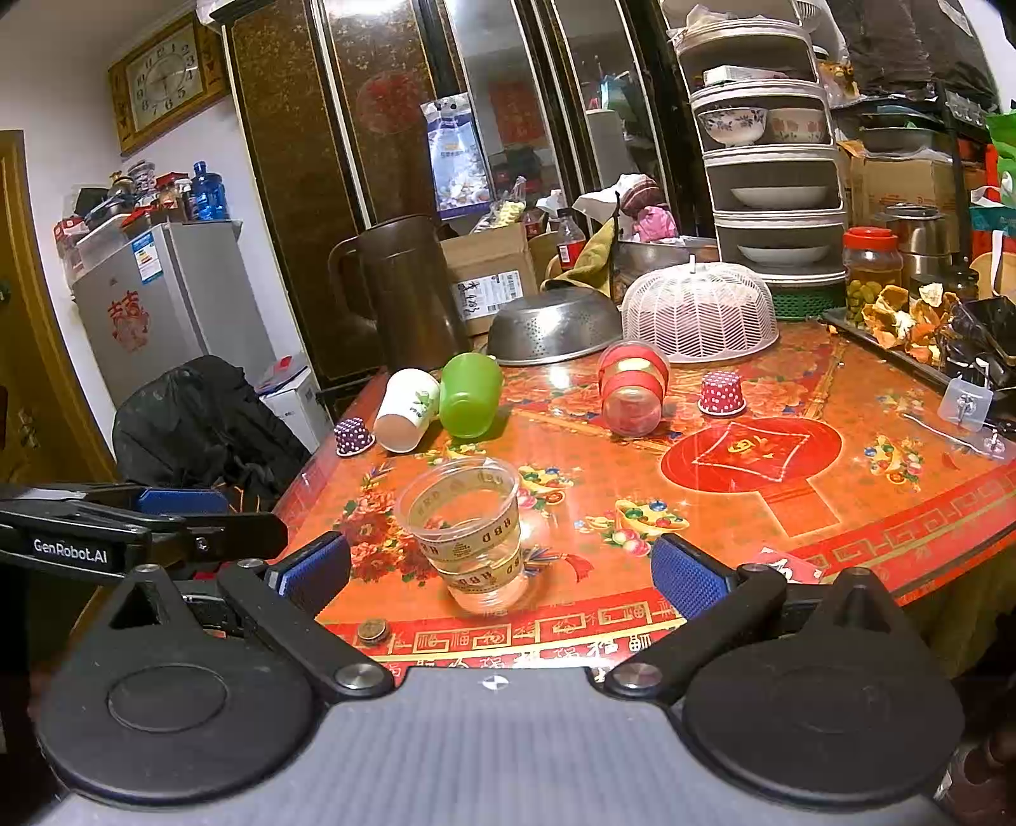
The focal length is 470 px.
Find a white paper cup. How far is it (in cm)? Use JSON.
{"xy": [407, 411], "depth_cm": 48.4}
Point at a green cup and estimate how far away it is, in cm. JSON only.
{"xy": [470, 380], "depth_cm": 48.9}
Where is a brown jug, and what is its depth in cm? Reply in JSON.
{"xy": [400, 274], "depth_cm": 71.5}
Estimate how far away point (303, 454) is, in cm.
126.0
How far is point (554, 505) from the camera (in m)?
0.36
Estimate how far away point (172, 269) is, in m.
1.18
